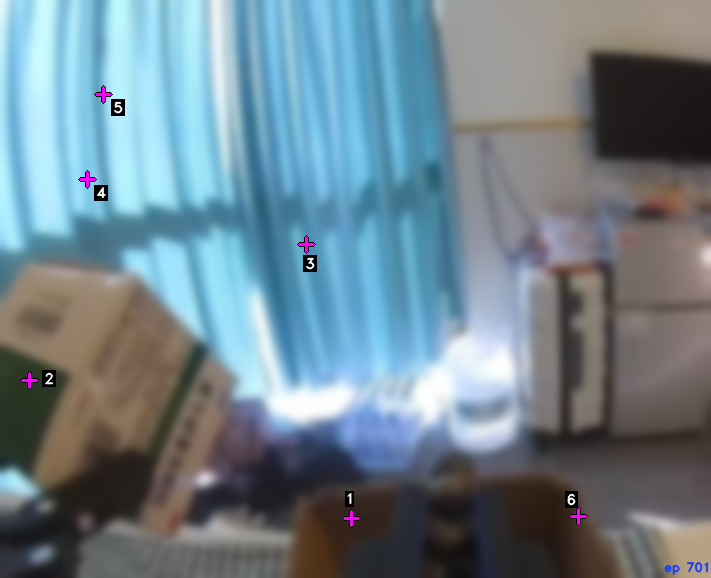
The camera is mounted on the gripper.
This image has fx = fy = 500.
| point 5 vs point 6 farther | Point 5 |
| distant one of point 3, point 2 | Point 3 |
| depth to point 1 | 0.4 m |
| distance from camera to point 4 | 1.3 m |
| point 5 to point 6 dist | 1.7 m |
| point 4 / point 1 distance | 1.3 m |
